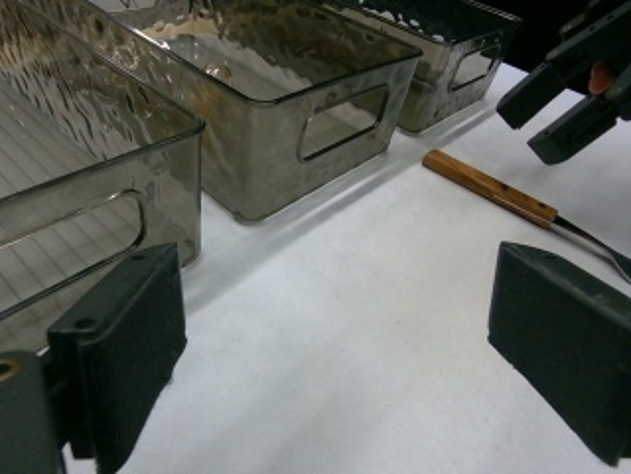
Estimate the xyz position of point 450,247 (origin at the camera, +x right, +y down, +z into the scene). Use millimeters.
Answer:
(82, 7, 264)

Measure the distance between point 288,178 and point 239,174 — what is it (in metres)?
0.032

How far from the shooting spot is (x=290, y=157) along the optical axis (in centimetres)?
23.5

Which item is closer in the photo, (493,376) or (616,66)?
(493,376)

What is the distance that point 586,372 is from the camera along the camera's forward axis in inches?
2.86

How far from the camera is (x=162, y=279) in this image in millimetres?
87

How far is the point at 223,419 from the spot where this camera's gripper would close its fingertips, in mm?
90

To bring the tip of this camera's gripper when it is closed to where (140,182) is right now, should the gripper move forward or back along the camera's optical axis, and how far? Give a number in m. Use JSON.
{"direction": "forward", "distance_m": 0.046}

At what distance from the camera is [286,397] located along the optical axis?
0.175 m

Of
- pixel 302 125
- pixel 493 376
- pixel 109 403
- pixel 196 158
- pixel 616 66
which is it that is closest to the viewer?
pixel 109 403

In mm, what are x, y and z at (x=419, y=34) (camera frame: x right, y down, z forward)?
(76, -150, 318)

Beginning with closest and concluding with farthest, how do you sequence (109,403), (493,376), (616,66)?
(109,403) < (493,376) < (616,66)

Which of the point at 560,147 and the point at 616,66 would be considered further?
the point at 616,66

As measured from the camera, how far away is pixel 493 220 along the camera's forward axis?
293mm

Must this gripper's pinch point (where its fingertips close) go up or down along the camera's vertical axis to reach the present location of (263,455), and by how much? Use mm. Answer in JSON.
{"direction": "down", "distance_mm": 73}

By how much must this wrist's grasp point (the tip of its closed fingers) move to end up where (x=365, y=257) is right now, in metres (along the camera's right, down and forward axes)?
(0.022, 0.004, 0.130)

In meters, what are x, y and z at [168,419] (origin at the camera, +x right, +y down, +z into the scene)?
(-0.056, 0.069, 0.160)

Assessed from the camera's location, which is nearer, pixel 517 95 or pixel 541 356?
pixel 541 356

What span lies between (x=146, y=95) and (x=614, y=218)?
32.8 centimetres

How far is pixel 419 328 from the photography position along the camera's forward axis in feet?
0.700

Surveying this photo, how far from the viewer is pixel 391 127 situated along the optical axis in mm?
312

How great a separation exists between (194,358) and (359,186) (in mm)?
164

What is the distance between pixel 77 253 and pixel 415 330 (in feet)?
0.557

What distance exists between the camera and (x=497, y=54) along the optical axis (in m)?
0.401

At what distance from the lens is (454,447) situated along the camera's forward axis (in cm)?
17.2

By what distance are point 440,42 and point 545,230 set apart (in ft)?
0.502

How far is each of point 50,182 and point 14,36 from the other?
20.5 centimetres
